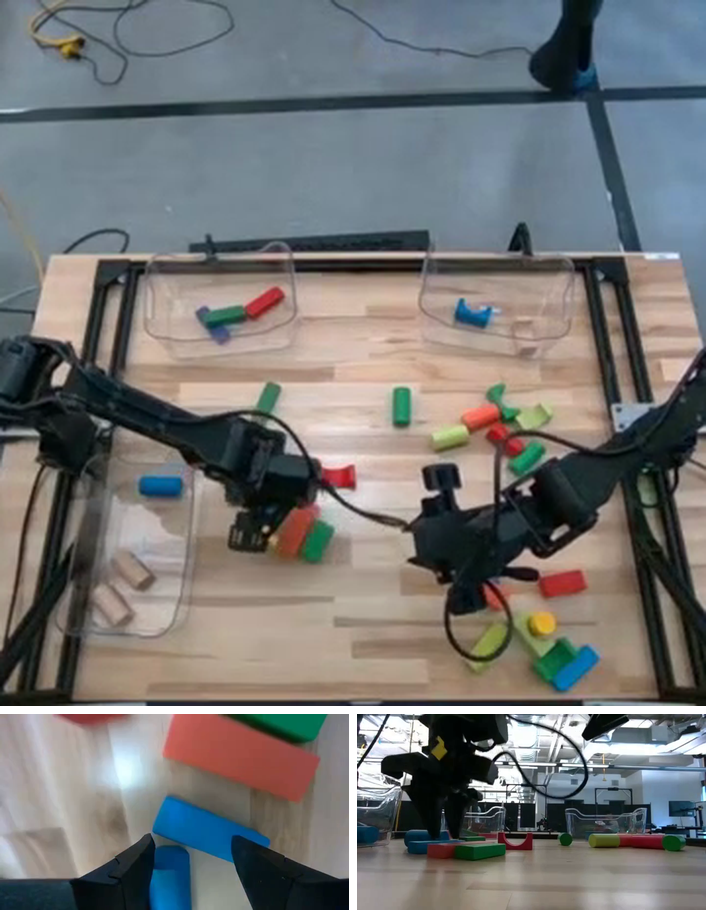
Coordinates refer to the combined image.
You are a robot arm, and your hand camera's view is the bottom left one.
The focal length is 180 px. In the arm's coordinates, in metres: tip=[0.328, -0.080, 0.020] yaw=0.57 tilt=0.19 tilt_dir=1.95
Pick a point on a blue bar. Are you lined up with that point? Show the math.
Blue bar: at (210, 832)
Where the gripper would land: (192, 843)
Error right in the picture: about 0.012 m
Error up in the picture: about 0.007 m
Picture right, in the arm's axes = (cos(yaw), sin(yaw)) = (cos(0.57), sin(0.57)) = (0.842, 0.540)
Picture up, in the arm's axes = (-sin(yaw), cos(yaw)) = (-0.540, 0.842)
Move = error right * picture right + error up * picture up = 0.012 * (0.842, 0.540) + 0.007 * (-0.540, 0.842) = (0.006, 0.012) m
Target = tip + move = (0.328, -0.080) + (0.006, 0.012) = (0.334, -0.068) m
Length of the move = sqrt(0.006^2 + 0.012^2) = 0.013 m
Lined up (within 0.02 m)? 0.013 < 0.02, so yes
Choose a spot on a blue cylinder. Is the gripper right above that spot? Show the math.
Blue cylinder: at (170, 876)
Where the gripper would land: (192, 843)
Error right in the picture: about -0.014 m
Error up in the picture: about -0.016 m
Picture right, in the arm's axes = (cos(yaw), sin(yaw)) = (cos(0.57), sin(0.57)) = (0.842, 0.540)
Picture up, in the arm's axes = (-sin(yaw), cos(yaw)) = (-0.540, 0.842)
Move = error right * picture right + error up * picture up = -0.014 * (0.842, 0.540) + (-0.016) * (-0.540, 0.842) = (-0.003, -0.021) m
Target = tip + move = (0.328, -0.080) + (-0.003, -0.021) = (0.325, -0.101) m
Length of the move = sqrt((-0.003)^2 + (-0.021)^2) = 0.021 m
Lined up (within 0.02 m)? 0.021 >= 0.02, so no
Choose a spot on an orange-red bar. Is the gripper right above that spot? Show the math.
Orange-red bar: at (239, 754)
Where the gripper would land: (192, 843)
Error right in the picture: about 0.026 m
Error up in the picture: about 0.053 m
Picture right, in the arm's axes = (cos(yaw), sin(yaw)) = (cos(0.57), sin(0.57)) = (0.842, 0.540)
Picture up, in the arm's axes = (-sin(yaw), cos(yaw)) = (-0.540, 0.842)
Move = error right * picture right + error up * picture up = 0.026 * (0.842, 0.540) + 0.053 * (-0.540, 0.842) = (-0.007, 0.059) m
Target = tip + move = (0.328, -0.080) + (-0.007, 0.059) = (0.321, -0.021) m
Length of the move = sqrt((-0.007)^2 + 0.059^2) = 0.059 m
Lined up (within 0.02 m)? 0.059 >= 0.02, so no
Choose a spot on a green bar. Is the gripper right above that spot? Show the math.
Green bar: at (278, 725)
Where the gripper would land: (192, 843)
Error right in the picture: about 0.046 m
Error up in the picture: about 0.069 m
Picture right, in the arm's axes = (cos(yaw), sin(yaw)) = (cos(0.57), sin(0.57)) = (0.842, 0.540)
Picture up, in the arm's axes = (-sin(yaw), cos(yaw)) = (-0.540, 0.842)
Move = error right * picture right + error up * picture up = 0.046 * (0.842, 0.540) + 0.069 * (-0.540, 0.842) = (0.001, 0.083) m
Target = tip + move = (0.328, -0.080) + (0.001, 0.083) = (0.329, 0.003) m
Length of the move = sqrt(0.001^2 + 0.083^2) = 0.083 m
Lined up (within 0.02 m)? 0.083 >= 0.02, so no
